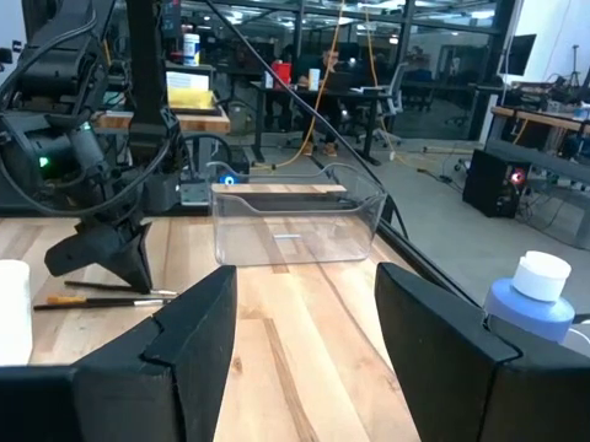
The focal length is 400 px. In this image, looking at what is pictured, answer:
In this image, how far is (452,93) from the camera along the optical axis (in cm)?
464.6

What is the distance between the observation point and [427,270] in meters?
0.57

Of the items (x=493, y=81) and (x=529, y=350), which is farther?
(x=493, y=81)

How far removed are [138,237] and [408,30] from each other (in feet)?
14.74

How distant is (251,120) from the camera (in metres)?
4.53

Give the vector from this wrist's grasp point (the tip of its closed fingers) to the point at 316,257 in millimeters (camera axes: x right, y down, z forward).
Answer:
(25, 34, 469)

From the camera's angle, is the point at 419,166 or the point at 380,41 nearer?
the point at 380,41

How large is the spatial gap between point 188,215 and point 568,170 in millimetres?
3144

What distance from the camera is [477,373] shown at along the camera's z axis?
64mm

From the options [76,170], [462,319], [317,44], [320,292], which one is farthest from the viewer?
[317,44]

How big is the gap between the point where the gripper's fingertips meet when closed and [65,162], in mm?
338

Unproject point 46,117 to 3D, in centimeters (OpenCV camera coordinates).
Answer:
(-22.7, -9.4, 35.1)

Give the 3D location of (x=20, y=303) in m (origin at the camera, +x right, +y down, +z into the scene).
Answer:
(-0.244, 0.074, 0.343)

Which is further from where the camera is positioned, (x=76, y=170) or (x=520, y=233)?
(x=520, y=233)

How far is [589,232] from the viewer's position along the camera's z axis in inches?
113.27

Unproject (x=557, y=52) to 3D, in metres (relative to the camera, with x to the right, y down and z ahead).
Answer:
(2.285, -1.473, 3.547)

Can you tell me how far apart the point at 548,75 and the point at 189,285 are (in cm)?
412.0

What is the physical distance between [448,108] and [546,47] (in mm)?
1235

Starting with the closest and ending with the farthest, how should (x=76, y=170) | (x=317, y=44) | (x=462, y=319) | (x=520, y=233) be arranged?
(x=462, y=319) < (x=76, y=170) < (x=520, y=233) < (x=317, y=44)

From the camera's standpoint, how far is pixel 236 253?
0.54 meters

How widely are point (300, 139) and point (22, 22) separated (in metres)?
3.40

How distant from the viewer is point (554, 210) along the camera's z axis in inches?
131.41

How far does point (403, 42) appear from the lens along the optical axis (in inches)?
165.57

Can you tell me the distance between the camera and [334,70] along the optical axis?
359.0cm

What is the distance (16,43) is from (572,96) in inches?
141.11

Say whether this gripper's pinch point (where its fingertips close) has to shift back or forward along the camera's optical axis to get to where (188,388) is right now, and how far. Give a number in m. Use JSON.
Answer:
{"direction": "back", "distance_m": 0.044}

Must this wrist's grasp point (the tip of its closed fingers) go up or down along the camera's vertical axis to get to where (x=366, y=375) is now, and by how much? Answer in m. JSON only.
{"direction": "down", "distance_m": 0.129}
